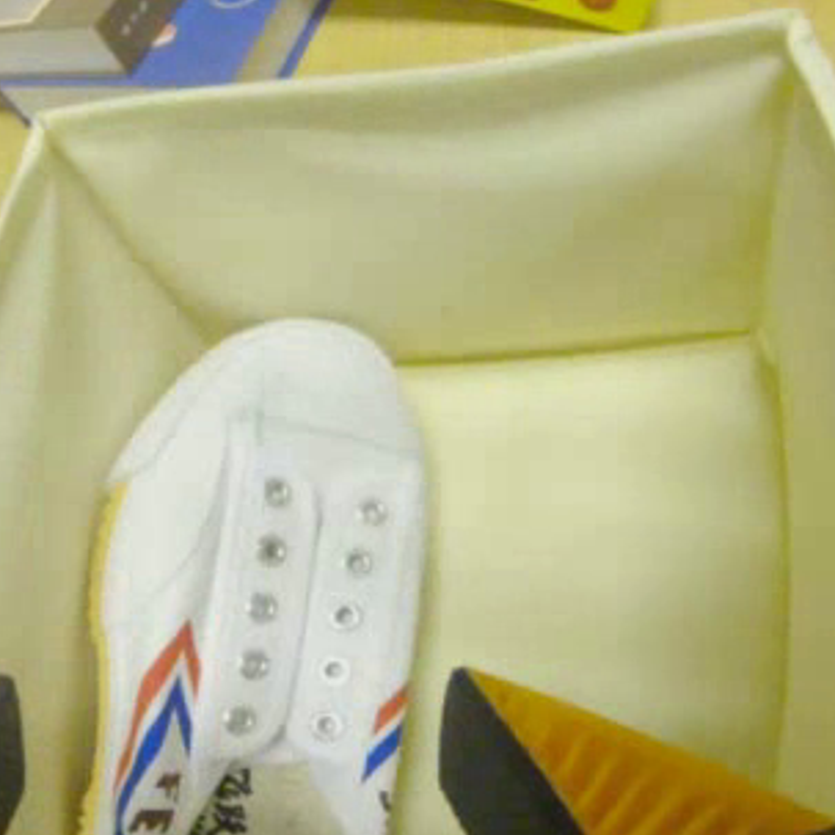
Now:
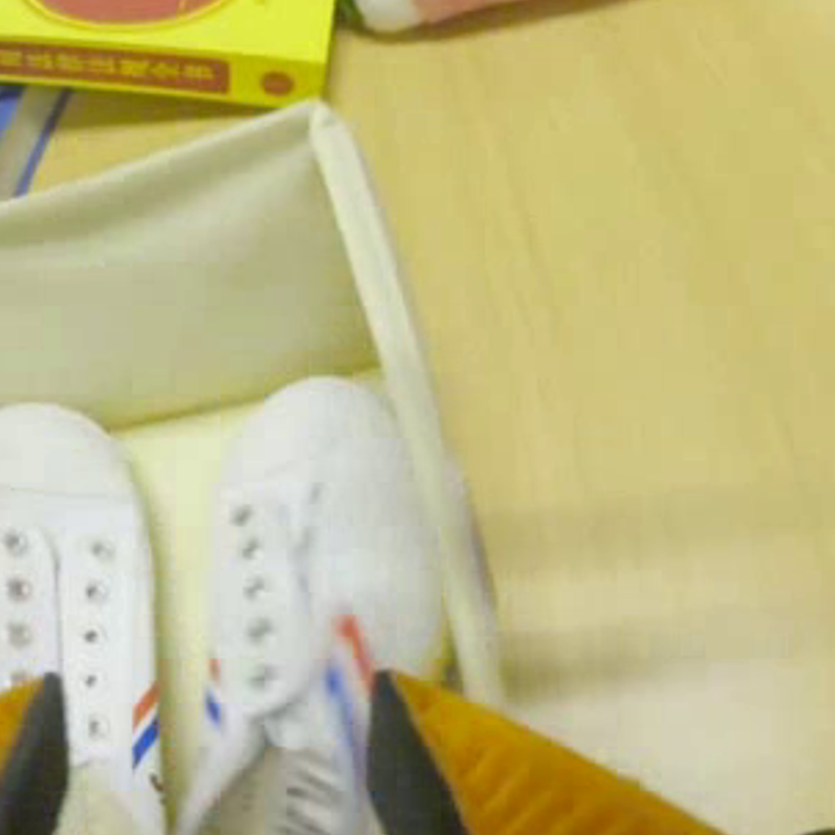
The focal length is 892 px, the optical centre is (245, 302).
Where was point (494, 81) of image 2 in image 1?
[825, 33]
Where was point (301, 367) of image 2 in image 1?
[665, 321]
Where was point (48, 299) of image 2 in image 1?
[381, 199]
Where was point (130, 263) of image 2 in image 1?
[501, 168]
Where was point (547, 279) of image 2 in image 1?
out of view
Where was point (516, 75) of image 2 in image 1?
out of view
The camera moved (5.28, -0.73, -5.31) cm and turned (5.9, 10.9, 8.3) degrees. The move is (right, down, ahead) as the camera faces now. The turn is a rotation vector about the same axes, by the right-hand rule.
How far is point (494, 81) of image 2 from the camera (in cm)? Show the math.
In image 1: (825, 33)
Lens distortion: too large to triangulate
Depth by eye ≈ 46.0 cm
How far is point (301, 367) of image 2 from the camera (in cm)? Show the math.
In image 1: (665, 321)
Lens distortion: too large to triangulate
Depth by eye ≈ 33.2 cm
